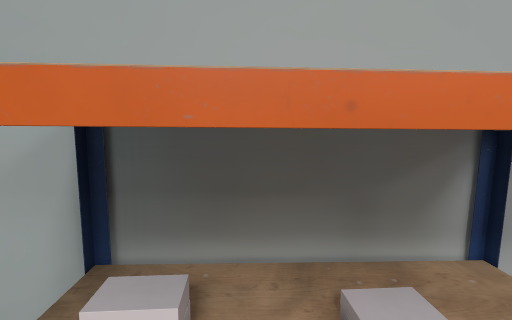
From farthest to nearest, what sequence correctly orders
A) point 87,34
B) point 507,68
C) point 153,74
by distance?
point 507,68
point 87,34
point 153,74

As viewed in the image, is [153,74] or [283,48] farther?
[283,48]

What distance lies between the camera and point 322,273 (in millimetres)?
575

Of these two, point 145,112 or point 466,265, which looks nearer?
point 145,112

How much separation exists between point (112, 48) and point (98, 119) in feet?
1.538

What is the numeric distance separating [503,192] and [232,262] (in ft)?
2.027

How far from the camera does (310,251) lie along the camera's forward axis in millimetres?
635

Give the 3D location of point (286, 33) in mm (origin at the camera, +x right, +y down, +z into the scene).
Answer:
(64, -266, 572)

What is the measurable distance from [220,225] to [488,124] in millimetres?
520

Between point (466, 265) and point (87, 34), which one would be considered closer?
point (87, 34)

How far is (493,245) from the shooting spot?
616mm

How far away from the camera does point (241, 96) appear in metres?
0.186

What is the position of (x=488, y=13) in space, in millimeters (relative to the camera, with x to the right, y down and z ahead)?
(498, -314, 584)

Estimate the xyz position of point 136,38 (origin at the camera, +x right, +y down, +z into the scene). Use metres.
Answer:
(-0.246, -0.250, 0.561)

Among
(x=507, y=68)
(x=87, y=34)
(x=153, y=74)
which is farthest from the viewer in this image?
(x=507, y=68)

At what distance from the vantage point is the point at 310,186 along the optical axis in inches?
24.23

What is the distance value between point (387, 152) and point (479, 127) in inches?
17.29

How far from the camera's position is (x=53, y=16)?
0.549 meters

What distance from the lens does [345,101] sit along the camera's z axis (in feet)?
0.620

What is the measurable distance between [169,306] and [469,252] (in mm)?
679

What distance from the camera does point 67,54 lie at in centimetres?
55.9

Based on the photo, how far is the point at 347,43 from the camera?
579 mm

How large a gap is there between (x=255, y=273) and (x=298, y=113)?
47.1cm
